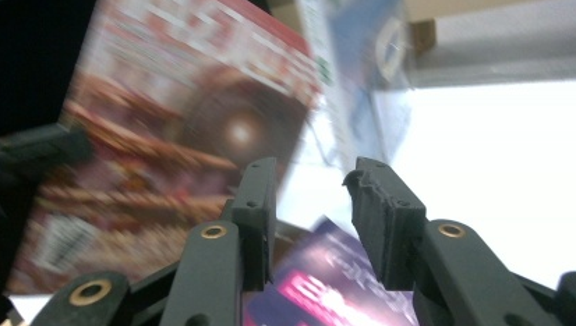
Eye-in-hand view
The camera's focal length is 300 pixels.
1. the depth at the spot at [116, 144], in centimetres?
21.9 centimetres, roughly.
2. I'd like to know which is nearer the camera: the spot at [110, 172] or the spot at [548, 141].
The closer one is the spot at [110, 172].
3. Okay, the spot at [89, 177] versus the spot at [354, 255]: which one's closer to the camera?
The spot at [89, 177] is closer to the camera.
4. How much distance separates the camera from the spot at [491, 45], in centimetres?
Around 166.5 centimetres.
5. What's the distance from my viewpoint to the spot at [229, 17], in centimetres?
Maybe 23.4 centimetres.
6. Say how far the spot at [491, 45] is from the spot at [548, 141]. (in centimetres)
About 174.1 centimetres.
